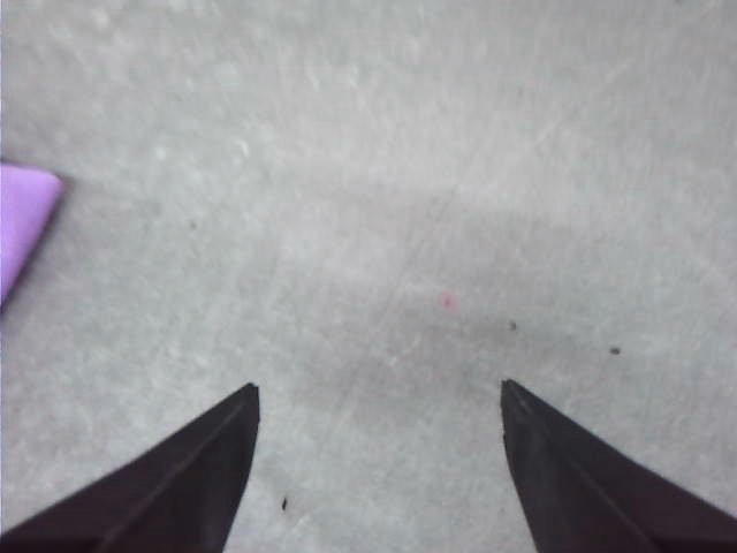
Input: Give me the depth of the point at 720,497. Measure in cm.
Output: 25 cm
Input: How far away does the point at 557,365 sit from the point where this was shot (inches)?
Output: 11 in
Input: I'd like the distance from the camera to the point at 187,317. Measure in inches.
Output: 12 in
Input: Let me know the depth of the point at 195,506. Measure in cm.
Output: 9 cm
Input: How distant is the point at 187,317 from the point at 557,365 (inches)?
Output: 8 in
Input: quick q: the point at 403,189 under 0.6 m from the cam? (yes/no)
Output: Yes
